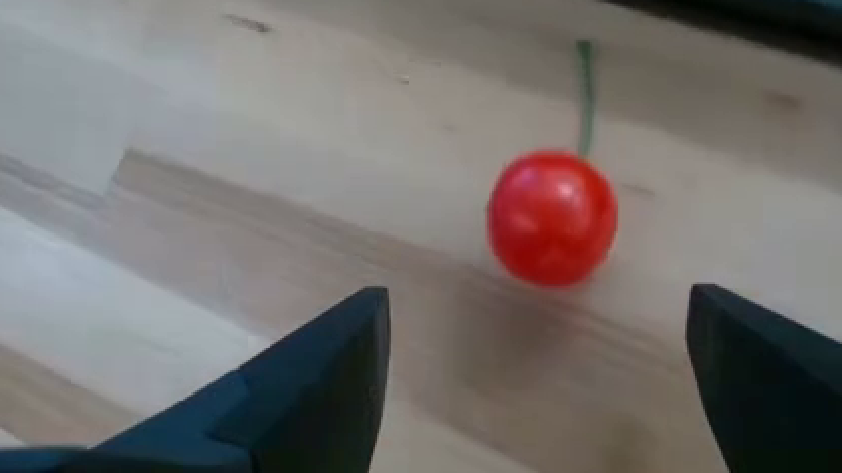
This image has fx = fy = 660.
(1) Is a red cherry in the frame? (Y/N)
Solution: Y.
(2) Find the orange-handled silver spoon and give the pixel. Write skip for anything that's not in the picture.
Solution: skip
